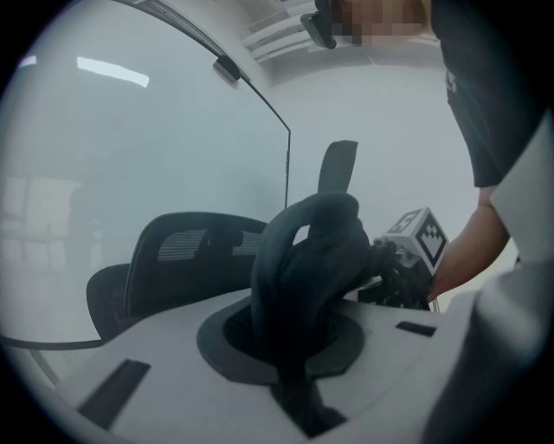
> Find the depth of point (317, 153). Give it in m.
0.816
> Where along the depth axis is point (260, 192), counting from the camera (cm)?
53.7
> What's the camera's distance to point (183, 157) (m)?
0.262
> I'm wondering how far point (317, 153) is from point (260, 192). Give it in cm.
56.2
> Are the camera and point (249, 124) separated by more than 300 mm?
Yes.
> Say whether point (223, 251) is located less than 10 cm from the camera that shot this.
No.
